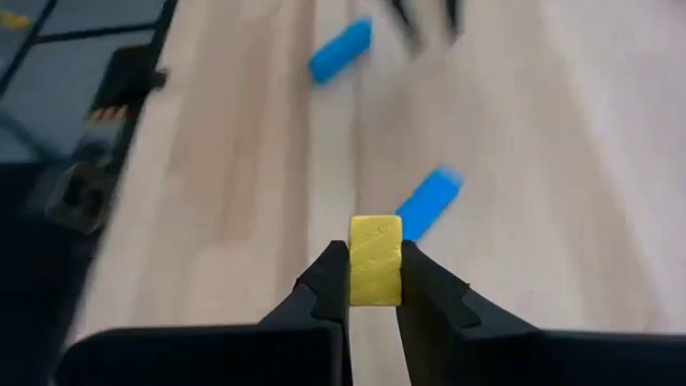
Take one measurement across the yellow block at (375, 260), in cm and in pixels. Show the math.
Physical size ≈ 2.5 cm
Opposite edges: (375, 216), (375, 305)
Size in the image = 305 − 216 = 89 px
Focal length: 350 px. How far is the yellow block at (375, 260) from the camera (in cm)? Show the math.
Depth = focal length × physical size ÷ size in the image = 350 × 2.5 ÷ 89 = 9.8 cm
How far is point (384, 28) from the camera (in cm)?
37.2
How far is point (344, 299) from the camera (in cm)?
6.9
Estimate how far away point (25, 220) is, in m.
0.384
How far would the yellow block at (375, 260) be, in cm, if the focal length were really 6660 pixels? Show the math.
Depth = focal length × physical size ÷ size in the image = 6660 × 2.5 ÷ 89 = 187.1 cm
